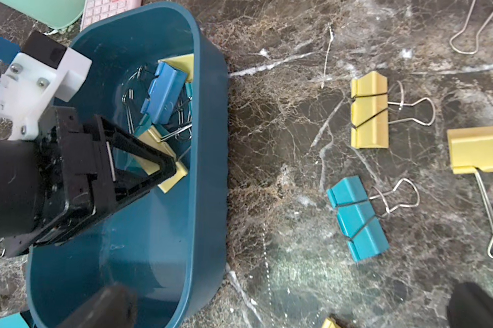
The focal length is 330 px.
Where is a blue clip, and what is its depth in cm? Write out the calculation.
Position in the image: (167, 84)
Edge pixels: (152, 120), (173, 68)
Apparent size = √((173 - 152)² + (120 - 68)²) = 56 px
True size ≈ 4.9 cm
Distance from the camera = focal length · true size / apparent size = 330 · 4.9 / 56 = 28.9 cm
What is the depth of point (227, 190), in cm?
29.2
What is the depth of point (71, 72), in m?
0.243
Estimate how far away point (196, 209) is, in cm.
22.8
